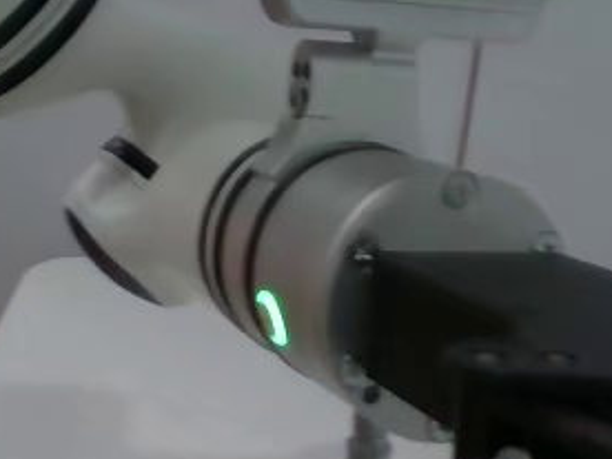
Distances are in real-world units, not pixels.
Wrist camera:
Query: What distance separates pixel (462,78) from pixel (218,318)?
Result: My estimate is 16.7 centimetres.
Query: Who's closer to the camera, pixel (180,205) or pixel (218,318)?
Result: Should be pixel (180,205).
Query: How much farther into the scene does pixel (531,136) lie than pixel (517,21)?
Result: 33.2 centimetres behind.
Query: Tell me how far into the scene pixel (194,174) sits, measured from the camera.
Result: I'd say 36.7 centimetres.
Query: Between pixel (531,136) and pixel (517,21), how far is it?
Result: About 33.7 centimetres, straight-line.
